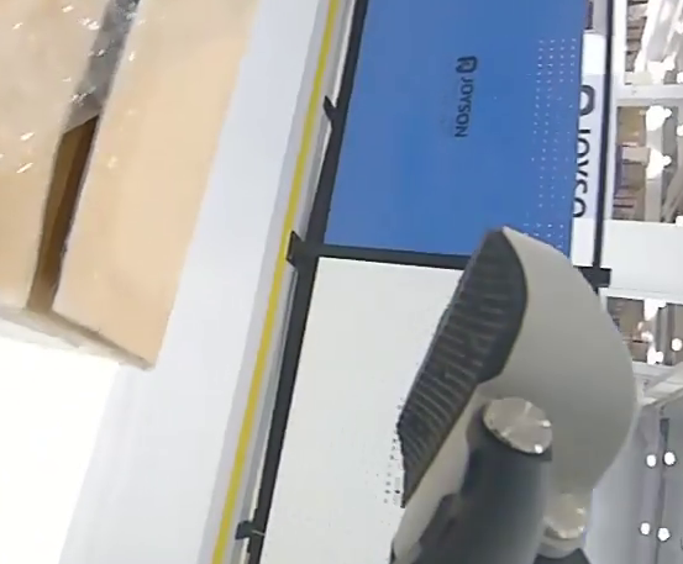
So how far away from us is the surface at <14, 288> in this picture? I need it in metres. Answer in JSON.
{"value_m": 0.201}
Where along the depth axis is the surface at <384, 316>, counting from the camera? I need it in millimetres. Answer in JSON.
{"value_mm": 2509}
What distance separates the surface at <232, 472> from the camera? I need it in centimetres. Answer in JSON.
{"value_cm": 229.0}
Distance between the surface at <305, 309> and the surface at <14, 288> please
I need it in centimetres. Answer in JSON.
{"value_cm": 236.9}
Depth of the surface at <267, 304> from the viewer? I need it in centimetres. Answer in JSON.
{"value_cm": 235.5}
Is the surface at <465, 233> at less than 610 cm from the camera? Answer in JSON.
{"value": true}
